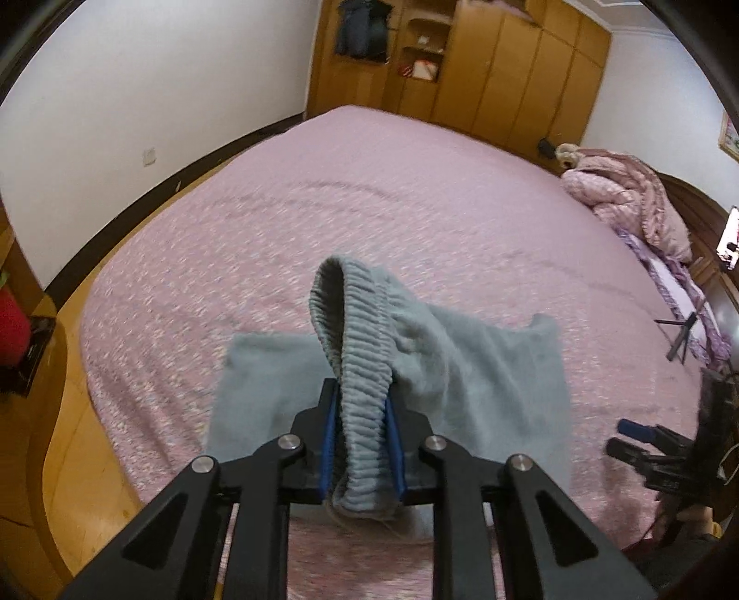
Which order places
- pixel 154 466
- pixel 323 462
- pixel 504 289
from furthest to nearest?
pixel 504 289 > pixel 154 466 > pixel 323 462

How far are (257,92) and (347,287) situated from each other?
7.387ft

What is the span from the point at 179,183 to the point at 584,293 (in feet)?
6.187

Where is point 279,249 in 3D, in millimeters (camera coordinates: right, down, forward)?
(-96, -76, 328)

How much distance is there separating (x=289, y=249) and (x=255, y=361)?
0.154 m

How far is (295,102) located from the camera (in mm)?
2076

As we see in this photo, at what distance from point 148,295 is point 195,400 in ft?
0.465

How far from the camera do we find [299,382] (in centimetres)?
22.2

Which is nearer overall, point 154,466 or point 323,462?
point 323,462

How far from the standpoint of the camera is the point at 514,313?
329 millimetres

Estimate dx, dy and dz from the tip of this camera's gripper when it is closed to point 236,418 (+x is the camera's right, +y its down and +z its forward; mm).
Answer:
(-95, 47, 66)

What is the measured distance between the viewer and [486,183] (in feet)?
2.173

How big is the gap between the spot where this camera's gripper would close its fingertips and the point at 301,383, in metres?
0.104

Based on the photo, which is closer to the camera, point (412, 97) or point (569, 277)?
point (569, 277)

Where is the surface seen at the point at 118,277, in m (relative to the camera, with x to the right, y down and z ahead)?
(-0.299, -0.045, 0.258)

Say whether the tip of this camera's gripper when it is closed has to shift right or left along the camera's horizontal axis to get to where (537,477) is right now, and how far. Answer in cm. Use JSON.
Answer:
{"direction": "right", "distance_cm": 4.9}

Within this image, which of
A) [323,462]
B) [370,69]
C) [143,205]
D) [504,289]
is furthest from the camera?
[370,69]

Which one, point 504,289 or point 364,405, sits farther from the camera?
point 504,289

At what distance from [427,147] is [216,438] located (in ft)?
3.039

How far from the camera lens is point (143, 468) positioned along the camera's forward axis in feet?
0.582

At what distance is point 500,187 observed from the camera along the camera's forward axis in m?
0.681

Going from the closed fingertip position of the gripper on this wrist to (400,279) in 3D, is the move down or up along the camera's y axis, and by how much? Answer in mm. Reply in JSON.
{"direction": "up", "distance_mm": 75}

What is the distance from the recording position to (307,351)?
24.2 centimetres

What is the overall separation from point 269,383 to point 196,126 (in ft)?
5.732

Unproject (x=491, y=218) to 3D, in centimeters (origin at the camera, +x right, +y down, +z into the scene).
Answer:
(26.6, -19.1, 50.7)

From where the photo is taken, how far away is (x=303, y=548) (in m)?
0.148

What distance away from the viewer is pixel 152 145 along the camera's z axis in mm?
964
